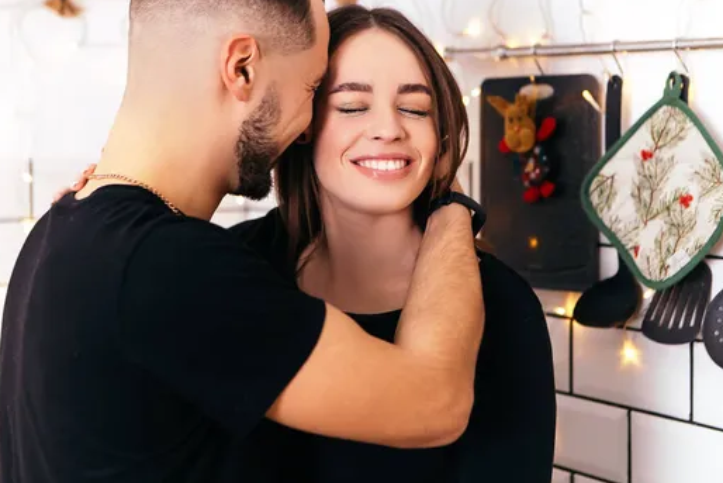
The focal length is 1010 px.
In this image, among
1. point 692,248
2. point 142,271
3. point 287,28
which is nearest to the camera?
point 142,271

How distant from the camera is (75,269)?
0.93 m

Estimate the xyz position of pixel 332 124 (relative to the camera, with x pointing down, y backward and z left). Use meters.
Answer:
(-0.14, -1.23, 0.04)

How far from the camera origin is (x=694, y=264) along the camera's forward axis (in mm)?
1292

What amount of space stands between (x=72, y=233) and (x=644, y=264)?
2.52 feet

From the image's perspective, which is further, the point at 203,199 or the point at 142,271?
the point at 203,199

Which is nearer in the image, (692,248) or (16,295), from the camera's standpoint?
(16,295)

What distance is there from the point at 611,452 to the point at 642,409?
0.09 meters

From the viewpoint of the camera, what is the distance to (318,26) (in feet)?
3.67

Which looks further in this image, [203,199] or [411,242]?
[411,242]

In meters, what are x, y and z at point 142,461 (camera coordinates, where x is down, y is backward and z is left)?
(0.21, -0.97, 0.21)

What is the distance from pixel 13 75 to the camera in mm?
1714

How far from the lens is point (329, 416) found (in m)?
0.93

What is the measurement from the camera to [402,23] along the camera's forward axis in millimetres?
1233

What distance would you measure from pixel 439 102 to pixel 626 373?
499mm

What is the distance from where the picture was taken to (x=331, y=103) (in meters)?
1.22

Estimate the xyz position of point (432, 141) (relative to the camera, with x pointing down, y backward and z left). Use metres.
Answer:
(-0.12, -1.23, -0.09)

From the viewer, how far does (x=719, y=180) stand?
127cm

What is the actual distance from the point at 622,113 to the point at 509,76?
21cm

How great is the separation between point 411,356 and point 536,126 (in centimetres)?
64

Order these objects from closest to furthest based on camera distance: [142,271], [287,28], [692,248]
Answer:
1. [142,271]
2. [287,28]
3. [692,248]

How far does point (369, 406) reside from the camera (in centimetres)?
93

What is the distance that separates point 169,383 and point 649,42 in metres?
0.79
